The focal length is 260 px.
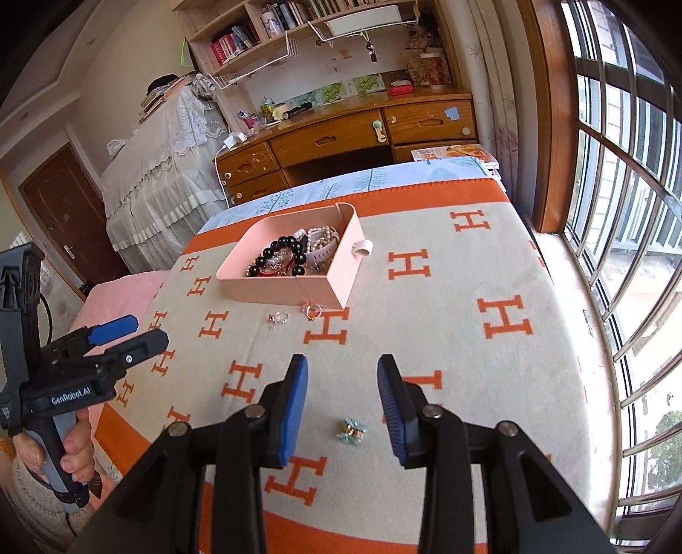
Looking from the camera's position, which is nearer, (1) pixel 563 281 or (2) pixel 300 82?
(1) pixel 563 281

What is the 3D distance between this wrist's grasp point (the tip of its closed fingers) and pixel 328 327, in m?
0.133

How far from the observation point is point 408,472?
0.494ft

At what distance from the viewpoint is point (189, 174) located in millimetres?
1073

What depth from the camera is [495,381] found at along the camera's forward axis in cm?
17.1

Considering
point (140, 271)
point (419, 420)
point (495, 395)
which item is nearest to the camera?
point (419, 420)

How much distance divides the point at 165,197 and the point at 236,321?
135.8 cm

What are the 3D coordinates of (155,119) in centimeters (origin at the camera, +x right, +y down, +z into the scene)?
(-111.3, -104.3, 99.1)

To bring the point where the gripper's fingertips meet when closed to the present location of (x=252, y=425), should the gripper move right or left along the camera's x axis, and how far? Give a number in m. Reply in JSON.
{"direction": "left", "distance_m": 0.029}

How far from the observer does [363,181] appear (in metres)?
0.458

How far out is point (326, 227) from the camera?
0.341 meters

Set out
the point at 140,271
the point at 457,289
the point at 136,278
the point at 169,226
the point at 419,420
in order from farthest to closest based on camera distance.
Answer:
the point at 140,271, the point at 169,226, the point at 136,278, the point at 457,289, the point at 419,420

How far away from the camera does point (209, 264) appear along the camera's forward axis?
1.459 ft

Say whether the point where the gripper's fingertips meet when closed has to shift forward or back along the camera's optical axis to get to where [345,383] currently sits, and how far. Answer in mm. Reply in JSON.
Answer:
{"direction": "forward", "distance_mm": 87}

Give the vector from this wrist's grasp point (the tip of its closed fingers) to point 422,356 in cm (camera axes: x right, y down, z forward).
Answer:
(6.7, 1.7, 7.9)

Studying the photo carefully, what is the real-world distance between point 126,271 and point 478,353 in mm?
3167

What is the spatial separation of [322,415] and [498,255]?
0.792 ft

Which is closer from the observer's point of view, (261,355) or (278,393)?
(278,393)

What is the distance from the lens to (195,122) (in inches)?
38.99

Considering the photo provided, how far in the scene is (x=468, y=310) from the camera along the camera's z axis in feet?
0.725

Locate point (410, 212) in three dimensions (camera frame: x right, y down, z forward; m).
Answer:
(0.096, -0.113, 0.344)

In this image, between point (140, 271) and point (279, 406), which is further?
point (140, 271)

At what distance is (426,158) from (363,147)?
325 millimetres

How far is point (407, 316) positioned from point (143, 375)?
39.7cm

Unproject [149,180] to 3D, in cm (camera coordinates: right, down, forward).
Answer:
(-117.8, -69.3, 116.7)

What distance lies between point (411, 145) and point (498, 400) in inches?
37.16

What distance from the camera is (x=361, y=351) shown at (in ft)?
0.757
